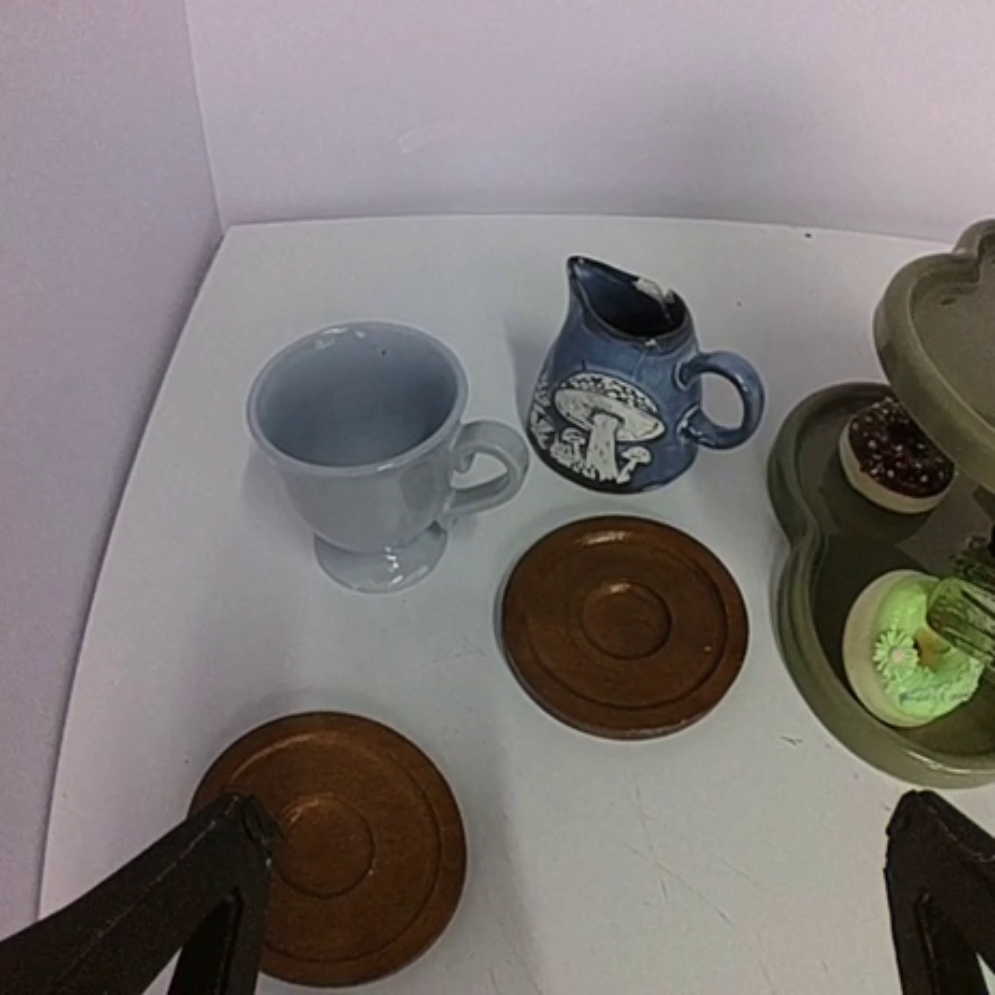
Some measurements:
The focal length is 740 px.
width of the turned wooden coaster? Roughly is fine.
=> 11 centimetres
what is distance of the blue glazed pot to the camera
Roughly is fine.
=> 34 centimetres
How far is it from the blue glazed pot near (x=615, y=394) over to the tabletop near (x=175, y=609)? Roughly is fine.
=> 23 centimetres
